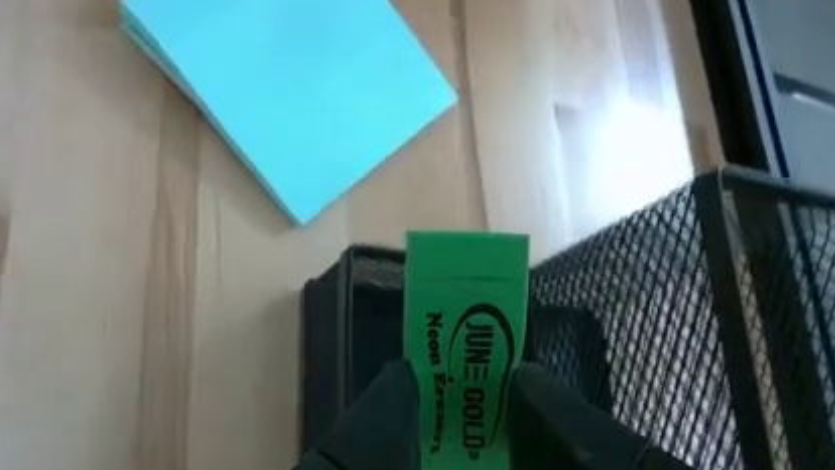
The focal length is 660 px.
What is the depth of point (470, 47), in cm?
24.5
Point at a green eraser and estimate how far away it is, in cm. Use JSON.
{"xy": [466, 368], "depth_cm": 10.3}
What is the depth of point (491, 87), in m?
0.244
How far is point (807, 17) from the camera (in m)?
2.240
